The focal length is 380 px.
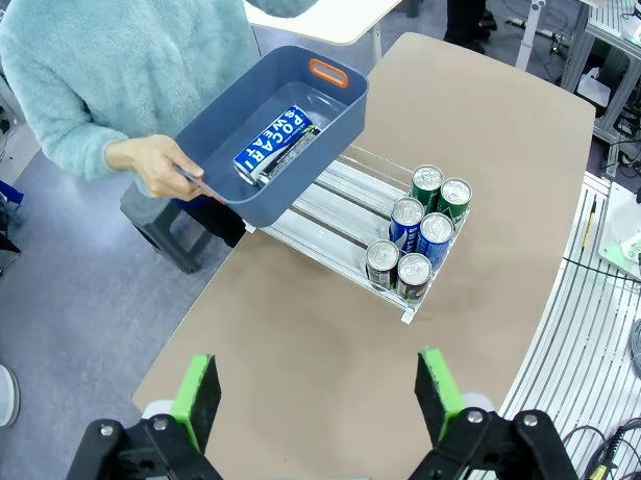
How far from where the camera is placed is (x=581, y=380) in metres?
0.65

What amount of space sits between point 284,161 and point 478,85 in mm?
611

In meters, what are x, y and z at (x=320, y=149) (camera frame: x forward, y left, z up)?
(0.531, 0.000, 0.131)

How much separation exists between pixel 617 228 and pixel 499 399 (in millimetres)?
566

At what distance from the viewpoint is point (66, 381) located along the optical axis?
1597 millimetres

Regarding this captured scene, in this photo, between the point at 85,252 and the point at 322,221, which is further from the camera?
the point at 85,252

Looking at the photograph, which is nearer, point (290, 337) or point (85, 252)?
point (290, 337)

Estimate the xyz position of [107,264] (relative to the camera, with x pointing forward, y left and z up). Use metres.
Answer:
(1.871, 1.195, -0.139)

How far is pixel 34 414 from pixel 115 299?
0.91 m

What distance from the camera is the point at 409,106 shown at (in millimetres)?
844

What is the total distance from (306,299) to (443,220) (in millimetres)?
289

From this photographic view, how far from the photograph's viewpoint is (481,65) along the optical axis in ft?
2.88

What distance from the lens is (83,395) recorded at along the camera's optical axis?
5.103ft

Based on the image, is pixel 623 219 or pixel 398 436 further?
pixel 623 219

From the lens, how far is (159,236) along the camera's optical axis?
148.1 cm

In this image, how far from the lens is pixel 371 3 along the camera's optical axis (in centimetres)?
108.2

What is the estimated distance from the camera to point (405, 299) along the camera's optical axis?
62.5 cm

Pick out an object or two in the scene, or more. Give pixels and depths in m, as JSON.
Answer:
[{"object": "dispenser", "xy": [333, 203], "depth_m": 0.758}, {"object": "blue-white Pocari Sweat can", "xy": [273, 144], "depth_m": 0.561}, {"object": "tan worktop", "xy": [326, 324], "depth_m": 0.663}]
